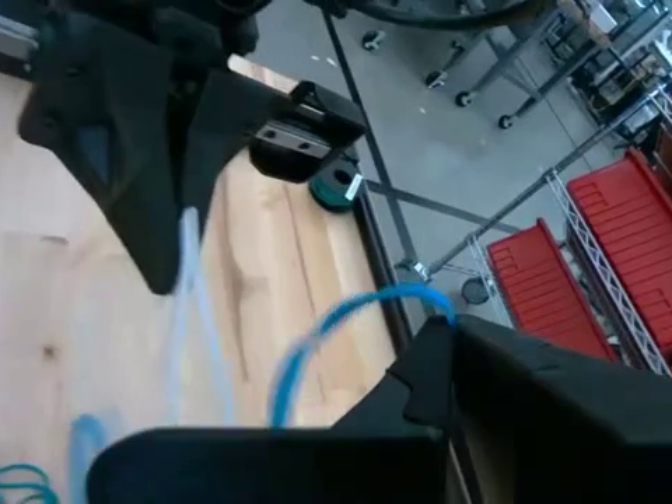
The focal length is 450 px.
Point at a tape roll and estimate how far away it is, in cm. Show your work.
Location: (335, 186)
Endpoints: (317, 201), (360, 175)
Span in the image = √((360 - 317)² + (201 - 175)²) = 50 px
True span ≈ 6.8 cm
Distance from the camera = focal length · true span / span in the image = 450 · 6.8 / 50 = 61.2 cm
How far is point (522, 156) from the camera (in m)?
3.57
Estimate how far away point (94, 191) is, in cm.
15.5
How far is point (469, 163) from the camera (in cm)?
285.8
